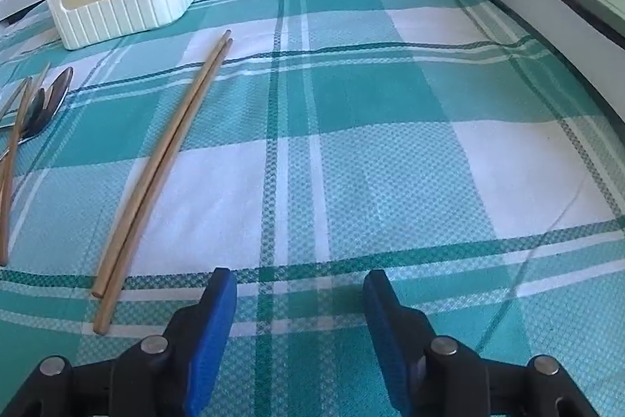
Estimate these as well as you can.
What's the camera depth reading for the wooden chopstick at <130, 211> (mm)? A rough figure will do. 161 millimeters.
